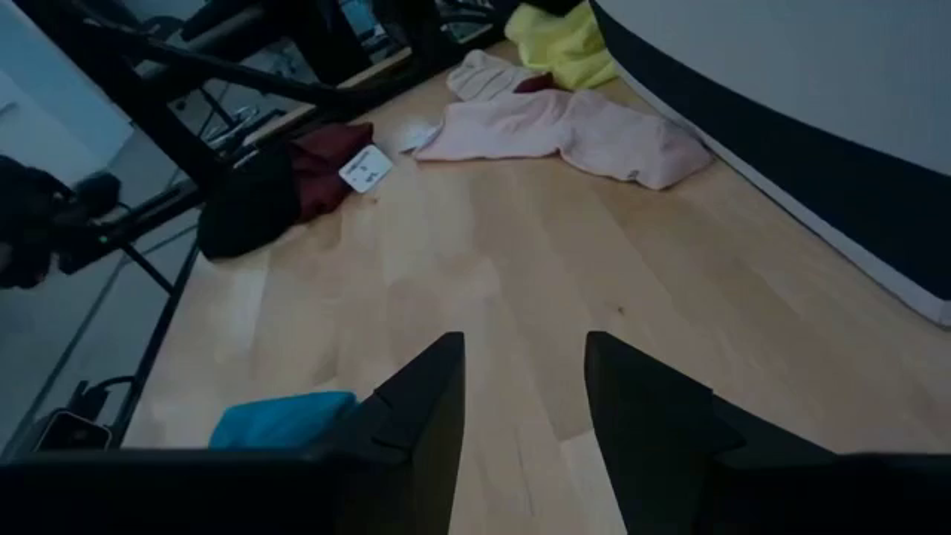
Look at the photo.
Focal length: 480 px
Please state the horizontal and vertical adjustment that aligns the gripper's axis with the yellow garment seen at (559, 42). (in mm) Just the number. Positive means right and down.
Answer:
65, -99
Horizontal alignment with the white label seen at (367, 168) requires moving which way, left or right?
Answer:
left
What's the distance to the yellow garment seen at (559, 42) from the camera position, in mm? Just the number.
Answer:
462
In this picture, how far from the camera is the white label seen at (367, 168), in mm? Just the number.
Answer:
508
